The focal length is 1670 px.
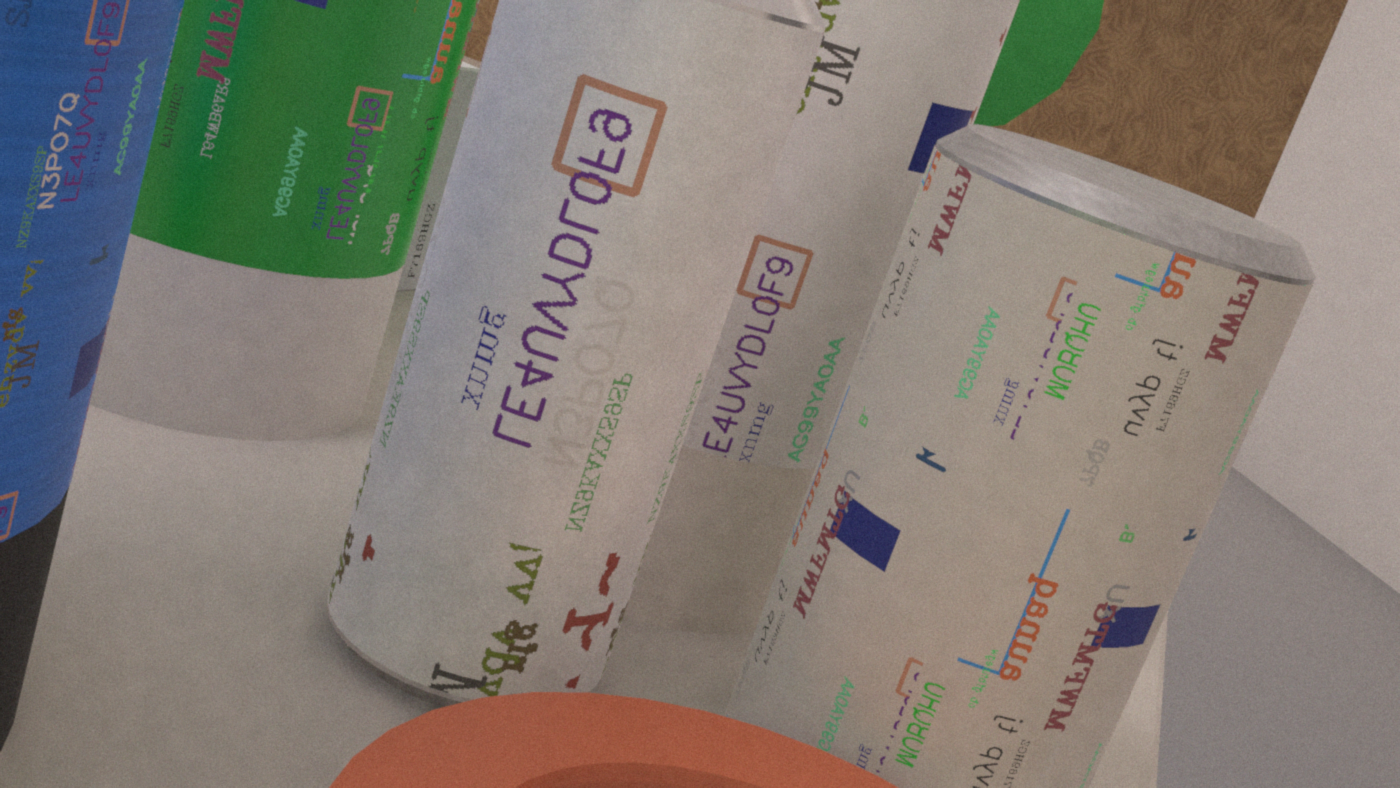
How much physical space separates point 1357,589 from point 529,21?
3576 mm

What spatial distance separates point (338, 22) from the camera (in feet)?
1.137

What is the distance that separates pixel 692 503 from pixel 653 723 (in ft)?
0.295

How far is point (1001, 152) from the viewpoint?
0.264 m

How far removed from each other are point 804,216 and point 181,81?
0.132m

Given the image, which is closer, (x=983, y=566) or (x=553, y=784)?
(x=553, y=784)

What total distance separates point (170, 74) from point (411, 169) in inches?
2.27

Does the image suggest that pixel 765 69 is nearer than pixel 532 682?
Yes

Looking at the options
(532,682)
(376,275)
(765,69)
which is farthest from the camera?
(376,275)

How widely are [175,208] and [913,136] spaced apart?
15.5cm

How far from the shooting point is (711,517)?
1.138 ft

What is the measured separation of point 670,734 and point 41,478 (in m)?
0.100

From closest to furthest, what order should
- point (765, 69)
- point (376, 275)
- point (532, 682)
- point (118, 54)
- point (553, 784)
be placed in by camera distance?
point (118, 54), point (553, 784), point (765, 69), point (532, 682), point (376, 275)

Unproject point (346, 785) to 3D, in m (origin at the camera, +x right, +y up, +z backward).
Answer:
(-0.046, -0.051, -0.217)

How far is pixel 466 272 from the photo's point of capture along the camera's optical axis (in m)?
0.273

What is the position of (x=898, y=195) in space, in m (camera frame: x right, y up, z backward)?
(0.040, 0.040, -0.335)

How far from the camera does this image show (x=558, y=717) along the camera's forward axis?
9.92 inches

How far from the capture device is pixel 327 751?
0.879 feet

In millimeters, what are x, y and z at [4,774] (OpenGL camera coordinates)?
(-98, -54, -236)

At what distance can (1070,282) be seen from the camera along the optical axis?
25.4cm

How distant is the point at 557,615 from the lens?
287mm

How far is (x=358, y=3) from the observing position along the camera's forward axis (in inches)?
13.67

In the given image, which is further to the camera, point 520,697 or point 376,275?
point 376,275
